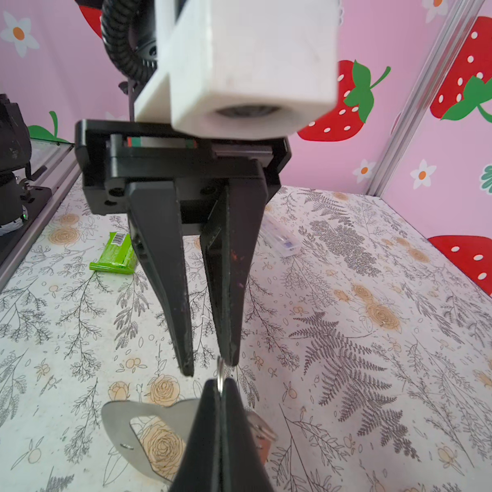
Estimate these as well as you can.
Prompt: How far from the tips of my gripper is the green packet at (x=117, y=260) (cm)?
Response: 29.0 cm

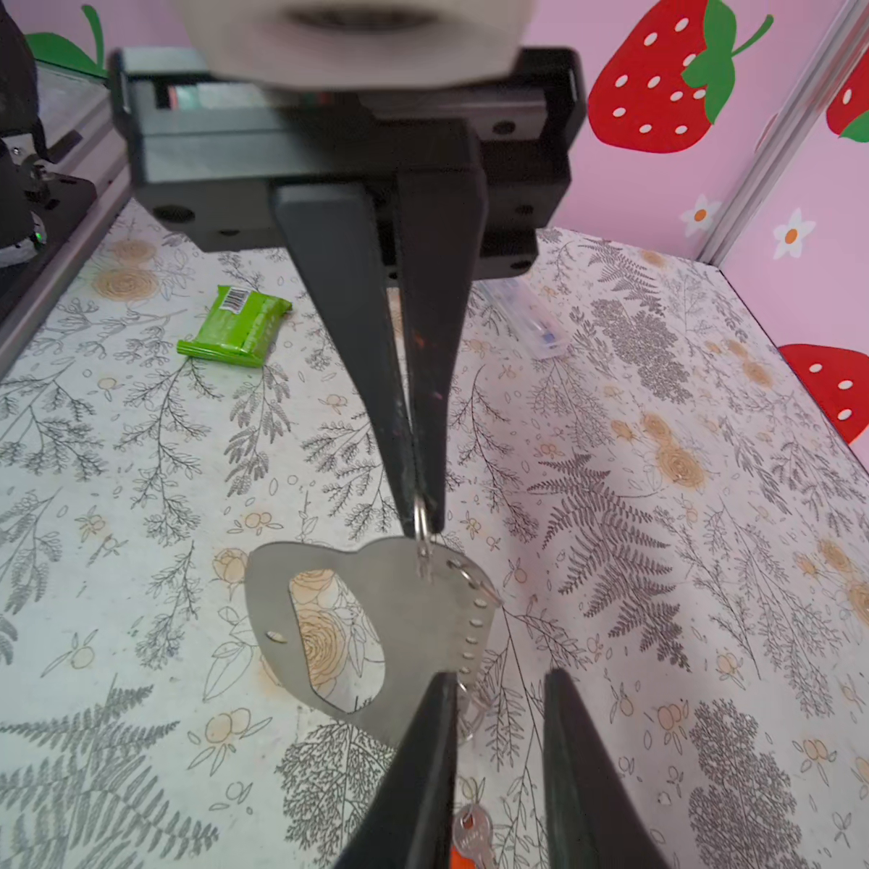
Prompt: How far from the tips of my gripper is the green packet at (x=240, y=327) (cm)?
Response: 33.1 cm

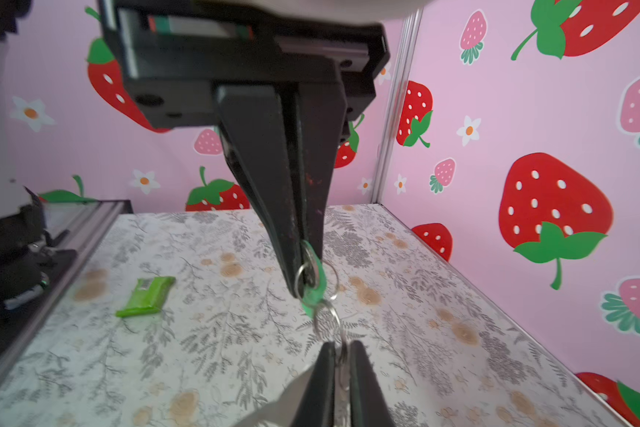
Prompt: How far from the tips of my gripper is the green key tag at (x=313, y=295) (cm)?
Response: 2.4 cm

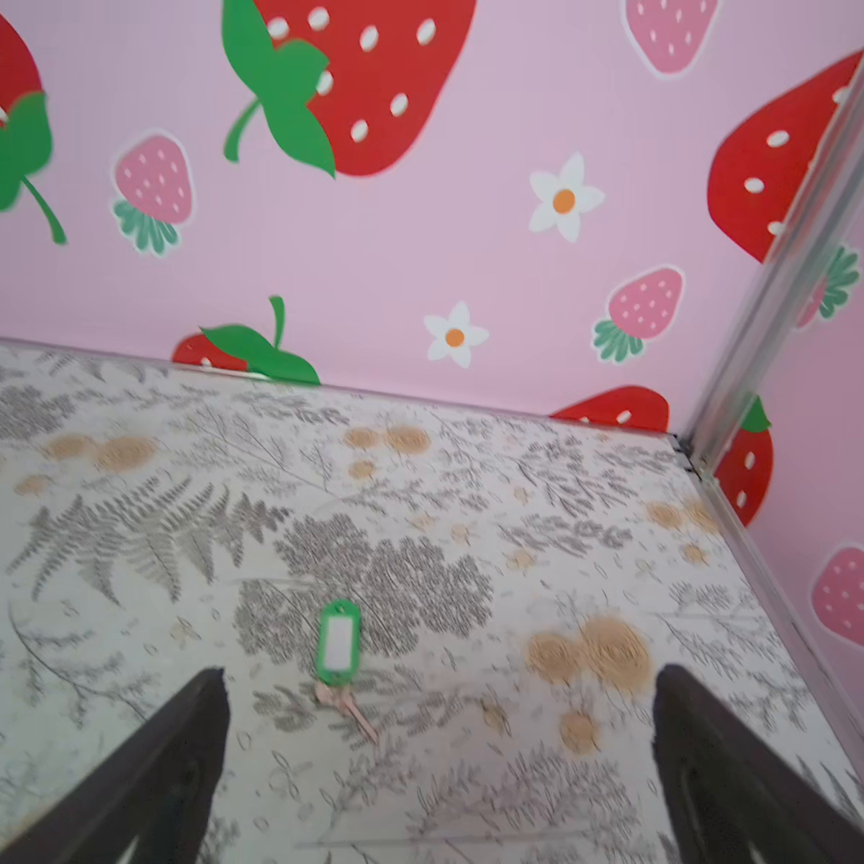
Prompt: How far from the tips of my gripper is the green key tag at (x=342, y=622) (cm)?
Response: 20.4 cm

